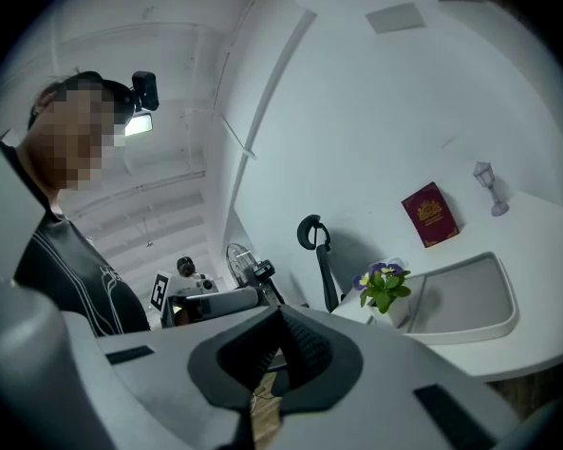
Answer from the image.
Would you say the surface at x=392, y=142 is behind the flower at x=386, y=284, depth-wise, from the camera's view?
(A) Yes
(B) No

(A) Yes

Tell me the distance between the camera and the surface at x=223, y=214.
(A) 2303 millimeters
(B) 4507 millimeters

(A) 2303 millimeters

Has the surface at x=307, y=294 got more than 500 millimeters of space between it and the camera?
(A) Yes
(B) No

(A) Yes

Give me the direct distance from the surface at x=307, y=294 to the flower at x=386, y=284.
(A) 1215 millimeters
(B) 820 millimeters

(A) 1215 millimeters

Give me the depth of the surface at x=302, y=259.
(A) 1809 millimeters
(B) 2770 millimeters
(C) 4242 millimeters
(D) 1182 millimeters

(D) 1182 millimeters

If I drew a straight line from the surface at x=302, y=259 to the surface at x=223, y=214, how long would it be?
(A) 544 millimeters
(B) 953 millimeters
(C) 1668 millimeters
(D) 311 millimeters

(C) 1668 millimeters

